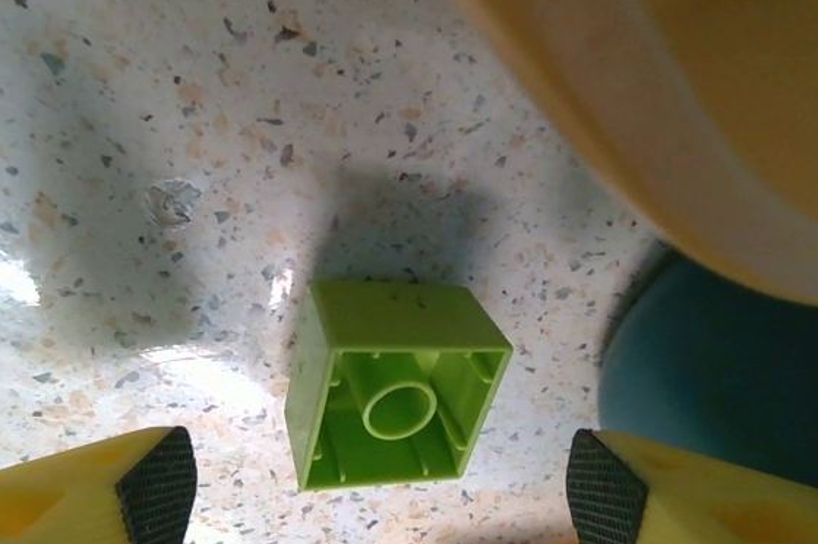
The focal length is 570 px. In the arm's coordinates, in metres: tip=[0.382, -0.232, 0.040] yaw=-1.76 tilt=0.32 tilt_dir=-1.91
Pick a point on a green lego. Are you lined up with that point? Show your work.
Green lego: at (395, 385)
Spot straight below the gripper: (368, 428)
Gap right in the image ≈ 0.004 m
Gap up in the image ≈ 0.010 m
Image right, in the arm's axes = (cos(yaw), sin(yaw)) = (cos(-1.76), sin(-1.76)) = (-0.188, -0.982)
Image up, in the arm's axes = (-sin(yaw), cos(yaw)) = (0.982, -0.188)
Move = gap right * image right + gap up * image up = 0.004 * (-0.188, -0.982) + 0.010 * (0.982, -0.188) = (0.009, -0.006) m
Goal = tip + move = (0.382, -0.232) + (0.009, -0.006) = (0.391, -0.238) m
Distance to move = sqrt(0.009^2 + (-0.006)^2) = 0.011 m
Lined up (within 0.02 m)? 0.011 < 0.02, so yes
